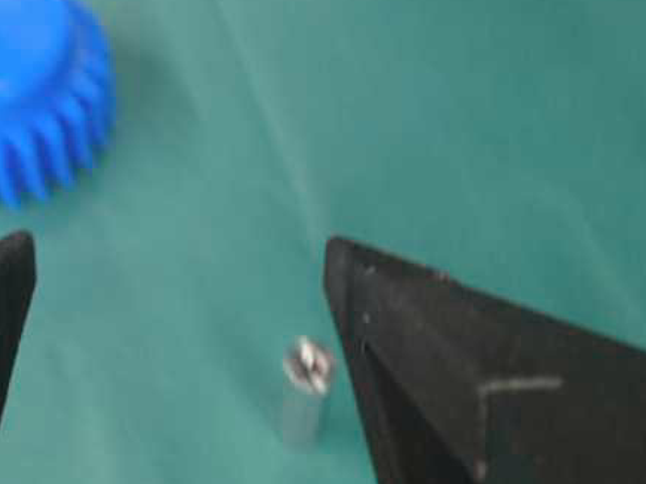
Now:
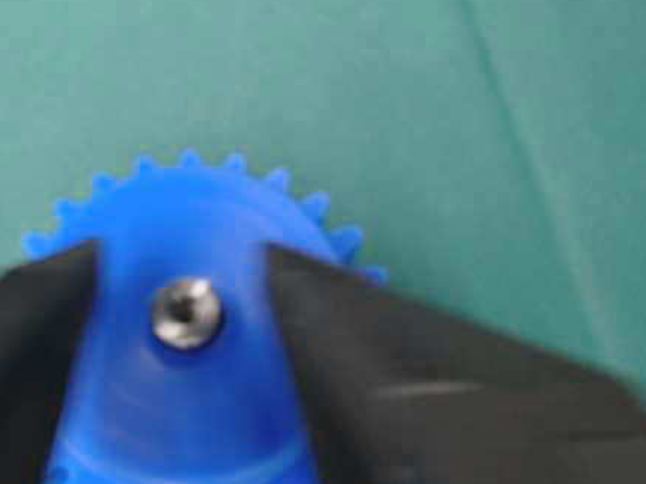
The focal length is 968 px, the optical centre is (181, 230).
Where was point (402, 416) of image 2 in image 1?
on the gripper
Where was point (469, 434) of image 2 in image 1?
on the gripper
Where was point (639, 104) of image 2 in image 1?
out of view
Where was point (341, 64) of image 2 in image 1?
out of view
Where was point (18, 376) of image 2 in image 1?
on the gripper
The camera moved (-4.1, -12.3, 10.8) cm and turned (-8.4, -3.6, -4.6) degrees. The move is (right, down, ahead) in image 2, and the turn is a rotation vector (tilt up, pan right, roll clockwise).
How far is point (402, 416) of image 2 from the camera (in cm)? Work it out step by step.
Same point in image 1: it moves with the camera, so can't triangulate
Depth by eye ≈ 10.7 cm
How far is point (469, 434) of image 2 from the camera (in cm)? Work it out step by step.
Same point in image 1: it moves with the camera, so can't triangulate
Depth by eye ≈ 9.4 cm
